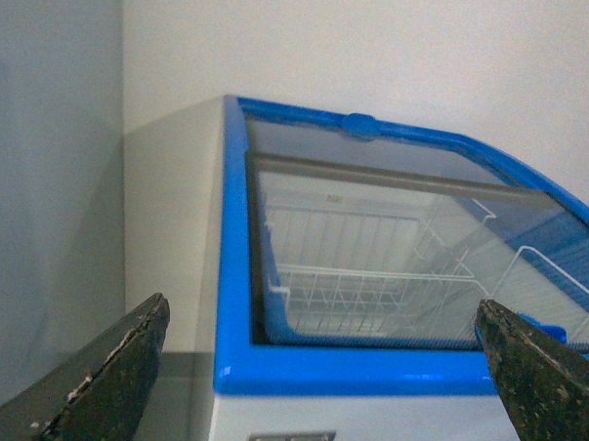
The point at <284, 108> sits 74 cm from the camera.
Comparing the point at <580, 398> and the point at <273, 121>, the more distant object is the point at <273, 121>.
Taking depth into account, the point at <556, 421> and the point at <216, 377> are 21 cm apart.
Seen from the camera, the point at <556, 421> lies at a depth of 7 cm.
